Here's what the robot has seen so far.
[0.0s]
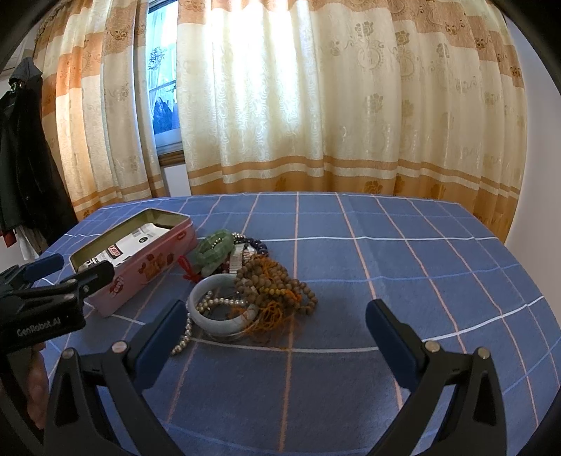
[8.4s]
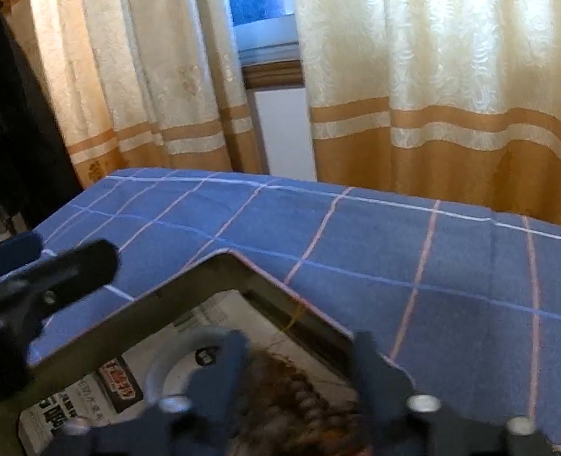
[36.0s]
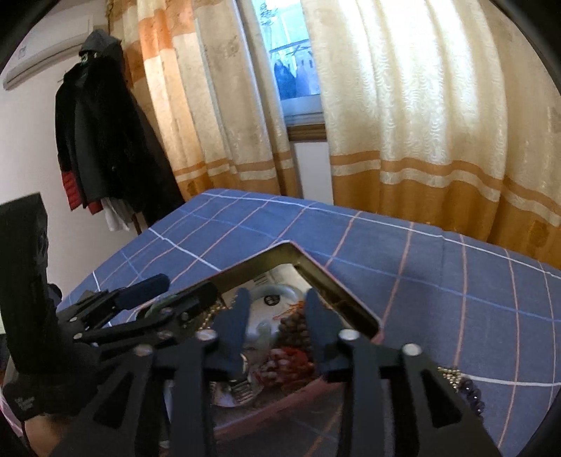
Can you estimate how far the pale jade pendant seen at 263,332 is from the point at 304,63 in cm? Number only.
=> 147
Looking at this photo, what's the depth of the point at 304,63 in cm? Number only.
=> 101
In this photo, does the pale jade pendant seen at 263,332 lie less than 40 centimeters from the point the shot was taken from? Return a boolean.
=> true
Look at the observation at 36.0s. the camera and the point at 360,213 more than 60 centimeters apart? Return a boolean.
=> false
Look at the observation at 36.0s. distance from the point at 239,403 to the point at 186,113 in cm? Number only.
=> 110
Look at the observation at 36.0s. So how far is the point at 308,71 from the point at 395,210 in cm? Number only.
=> 109
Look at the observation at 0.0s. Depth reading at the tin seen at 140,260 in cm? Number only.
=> 24
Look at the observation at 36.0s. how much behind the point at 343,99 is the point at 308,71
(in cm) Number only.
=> 54
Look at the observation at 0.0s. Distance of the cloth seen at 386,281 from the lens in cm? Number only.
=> 23
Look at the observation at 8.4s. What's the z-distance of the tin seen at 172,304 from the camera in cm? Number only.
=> 21
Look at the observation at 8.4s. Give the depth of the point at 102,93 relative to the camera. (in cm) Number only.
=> 88
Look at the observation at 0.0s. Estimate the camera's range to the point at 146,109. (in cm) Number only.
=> 71
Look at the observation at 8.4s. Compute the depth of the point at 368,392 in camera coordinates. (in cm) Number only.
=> 8
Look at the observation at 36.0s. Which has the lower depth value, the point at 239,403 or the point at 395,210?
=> point at 239,403
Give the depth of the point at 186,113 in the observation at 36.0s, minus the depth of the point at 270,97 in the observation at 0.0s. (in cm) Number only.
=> 19
